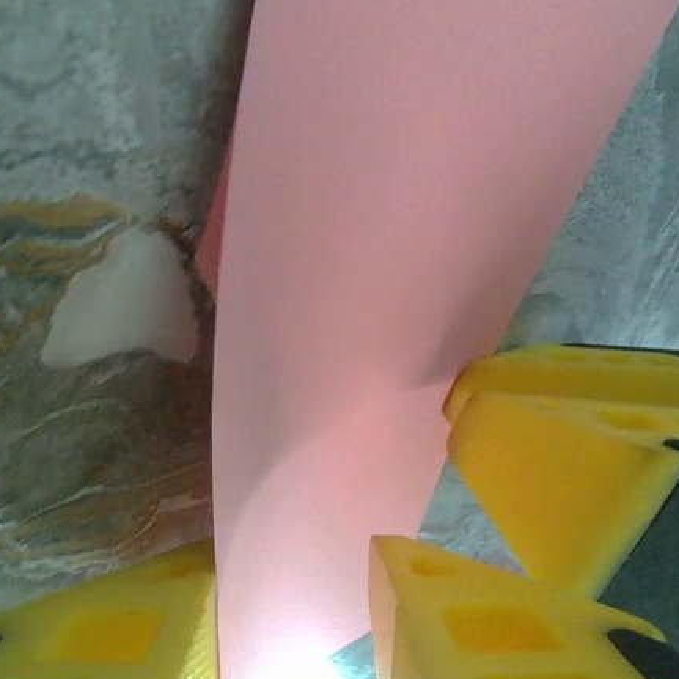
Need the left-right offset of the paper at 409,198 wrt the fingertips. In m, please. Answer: 0.018 m to the right
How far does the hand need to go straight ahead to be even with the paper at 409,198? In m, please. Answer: 0.031 m
